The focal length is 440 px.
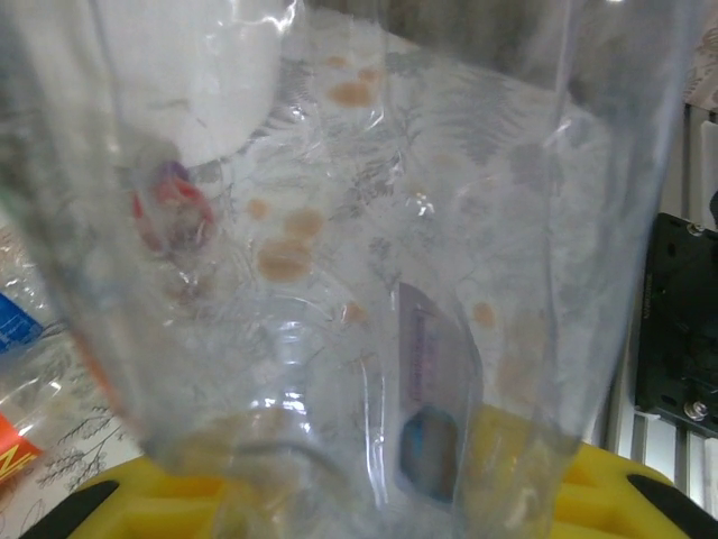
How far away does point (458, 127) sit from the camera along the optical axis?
45.9cm

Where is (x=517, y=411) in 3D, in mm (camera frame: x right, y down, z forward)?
(108, 98, 302)

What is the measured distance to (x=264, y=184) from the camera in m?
0.384

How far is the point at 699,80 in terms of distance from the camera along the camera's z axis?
49.7 cm

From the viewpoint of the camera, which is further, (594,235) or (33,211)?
(594,235)

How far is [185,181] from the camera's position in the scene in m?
0.367

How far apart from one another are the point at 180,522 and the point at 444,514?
4.1 cm

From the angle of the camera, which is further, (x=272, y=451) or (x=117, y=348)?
(x=117, y=348)

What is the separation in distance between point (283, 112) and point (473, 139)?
195 millimetres

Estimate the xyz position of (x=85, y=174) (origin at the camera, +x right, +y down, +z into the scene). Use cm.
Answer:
(-23.0, -7.9, 36.0)

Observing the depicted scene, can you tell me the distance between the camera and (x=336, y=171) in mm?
405

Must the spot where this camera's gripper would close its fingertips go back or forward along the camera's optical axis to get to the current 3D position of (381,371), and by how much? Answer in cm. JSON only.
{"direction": "forward", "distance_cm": 21.4}

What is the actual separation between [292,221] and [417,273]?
114 mm

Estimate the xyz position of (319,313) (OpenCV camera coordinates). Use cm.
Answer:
(-3.3, 3.3, 32.8)

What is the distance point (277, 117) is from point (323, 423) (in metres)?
0.289

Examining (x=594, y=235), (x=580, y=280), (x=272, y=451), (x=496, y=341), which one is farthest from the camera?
(x=594, y=235)

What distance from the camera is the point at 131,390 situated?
11.08 inches

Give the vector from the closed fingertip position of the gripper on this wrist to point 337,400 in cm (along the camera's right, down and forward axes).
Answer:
(-1.9, 5.3, 20.1)

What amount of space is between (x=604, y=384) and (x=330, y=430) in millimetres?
203

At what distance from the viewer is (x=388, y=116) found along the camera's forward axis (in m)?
0.452

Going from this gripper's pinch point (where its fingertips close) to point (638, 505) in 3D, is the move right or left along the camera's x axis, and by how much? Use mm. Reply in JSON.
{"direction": "right", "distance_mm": 34}

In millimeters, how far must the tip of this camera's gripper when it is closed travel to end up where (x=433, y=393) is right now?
219

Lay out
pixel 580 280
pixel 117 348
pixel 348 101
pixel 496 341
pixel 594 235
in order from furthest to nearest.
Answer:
pixel 348 101 > pixel 594 235 > pixel 580 280 > pixel 496 341 > pixel 117 348

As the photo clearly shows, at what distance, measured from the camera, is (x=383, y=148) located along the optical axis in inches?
16.84

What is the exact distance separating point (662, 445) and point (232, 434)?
0.959 ft

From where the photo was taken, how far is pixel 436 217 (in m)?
0.392

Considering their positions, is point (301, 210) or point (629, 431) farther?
point (301, 210)
